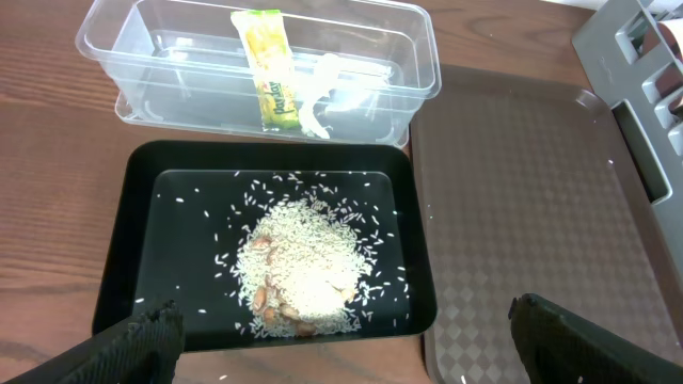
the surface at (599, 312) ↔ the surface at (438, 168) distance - 22.7 cm.
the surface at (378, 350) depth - 31.4 cm.
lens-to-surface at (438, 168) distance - 41.1 cm.
